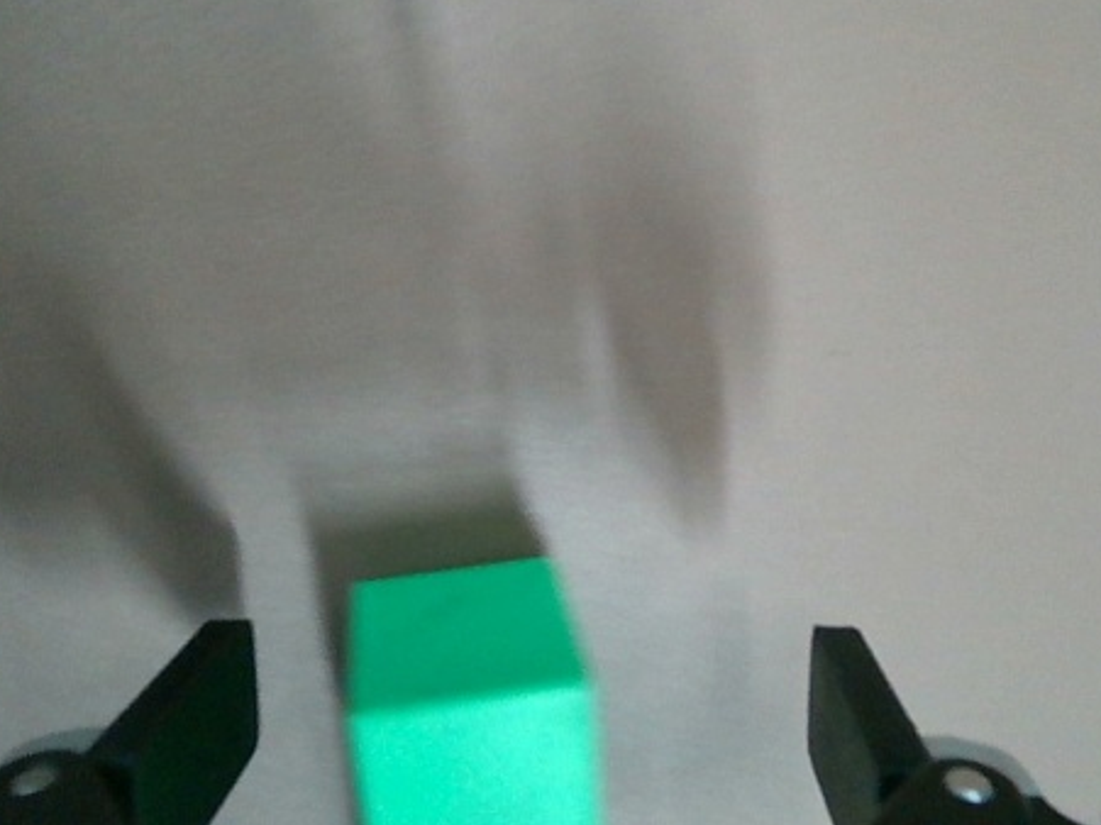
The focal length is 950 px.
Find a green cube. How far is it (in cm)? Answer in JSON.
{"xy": [472, 689], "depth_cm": 13.6}
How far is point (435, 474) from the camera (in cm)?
16.2
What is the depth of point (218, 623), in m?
0.144
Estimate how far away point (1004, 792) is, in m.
0.103
